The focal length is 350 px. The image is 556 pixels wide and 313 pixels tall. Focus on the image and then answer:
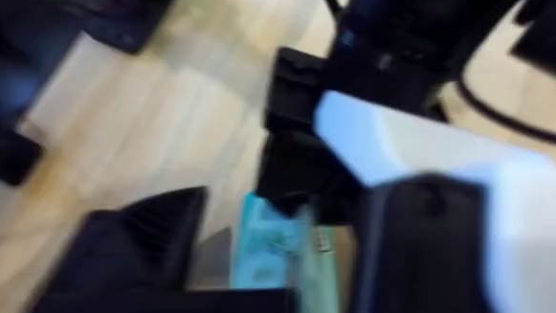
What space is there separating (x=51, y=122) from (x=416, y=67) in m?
0.347

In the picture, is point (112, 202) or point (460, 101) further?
point (460, 101)

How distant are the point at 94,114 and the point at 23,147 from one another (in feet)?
0.234

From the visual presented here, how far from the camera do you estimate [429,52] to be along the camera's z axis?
13.9 centimetres

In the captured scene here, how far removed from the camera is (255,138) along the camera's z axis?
0.345 meters

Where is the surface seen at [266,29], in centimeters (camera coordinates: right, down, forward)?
(-1.2, -13.7, 37.6)

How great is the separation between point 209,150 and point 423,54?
0.787 feet

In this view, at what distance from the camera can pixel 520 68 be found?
0.364 m

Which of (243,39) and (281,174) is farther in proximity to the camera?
(243,39)

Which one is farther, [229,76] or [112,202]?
[229,76]

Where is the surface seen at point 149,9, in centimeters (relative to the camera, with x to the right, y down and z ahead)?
(-13.8, -15.9, 37.4)

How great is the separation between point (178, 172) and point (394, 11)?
25.8cm

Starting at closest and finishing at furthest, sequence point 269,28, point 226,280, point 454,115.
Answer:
point 226,280 → point 454,115 → point 269,28

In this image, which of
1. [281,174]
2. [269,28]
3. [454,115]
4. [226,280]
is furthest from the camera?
[269,28]

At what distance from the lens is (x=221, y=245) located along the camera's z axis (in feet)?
1.043

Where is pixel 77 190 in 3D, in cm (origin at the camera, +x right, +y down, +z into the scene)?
(-19.2, 3.2, 33.2)

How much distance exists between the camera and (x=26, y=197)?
1.082 ft

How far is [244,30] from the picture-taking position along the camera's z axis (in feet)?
1.234

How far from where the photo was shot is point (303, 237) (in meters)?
0.233

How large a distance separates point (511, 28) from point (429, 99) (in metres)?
0.279

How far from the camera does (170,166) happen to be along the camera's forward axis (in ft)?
1.108

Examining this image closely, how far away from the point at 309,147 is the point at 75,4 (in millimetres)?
342

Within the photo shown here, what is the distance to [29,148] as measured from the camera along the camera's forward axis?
0.335m
